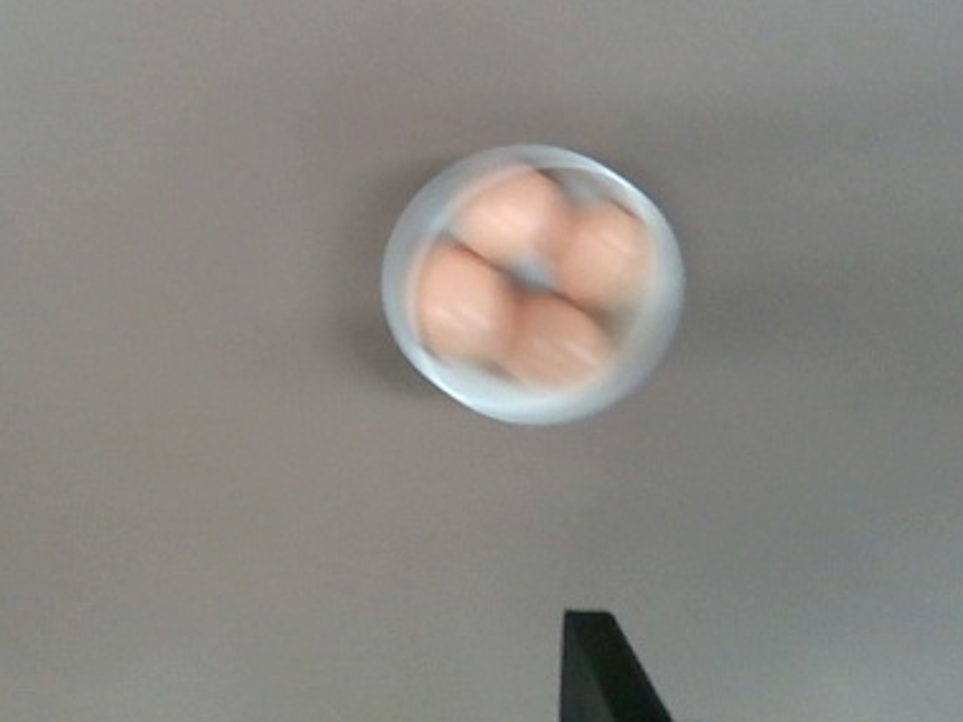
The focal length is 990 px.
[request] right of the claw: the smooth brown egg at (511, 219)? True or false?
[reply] True.
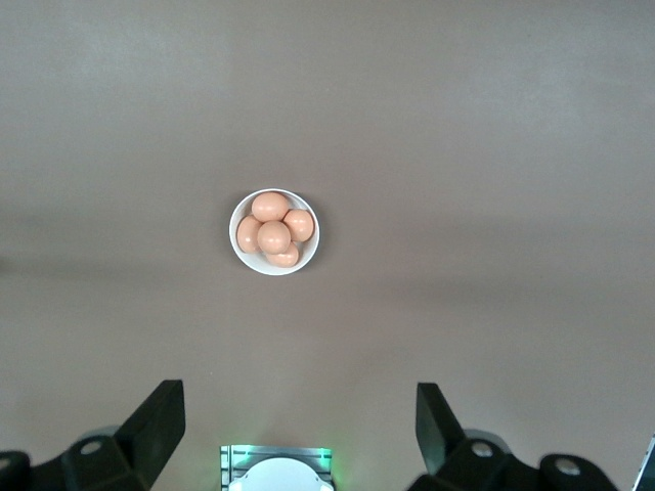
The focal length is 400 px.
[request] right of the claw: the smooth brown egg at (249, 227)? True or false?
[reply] False.
